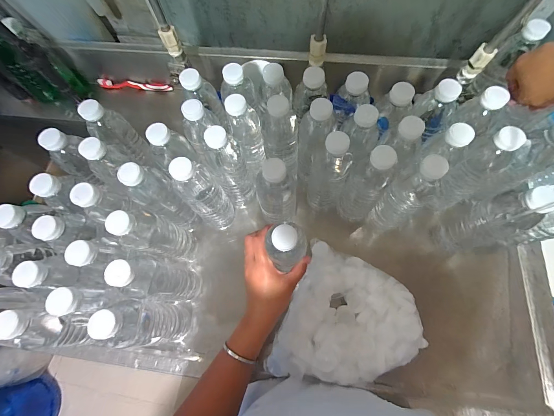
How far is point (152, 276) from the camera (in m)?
0.38
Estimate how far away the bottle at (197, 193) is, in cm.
44.5
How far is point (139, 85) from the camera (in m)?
0.65
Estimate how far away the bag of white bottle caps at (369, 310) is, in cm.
42.8
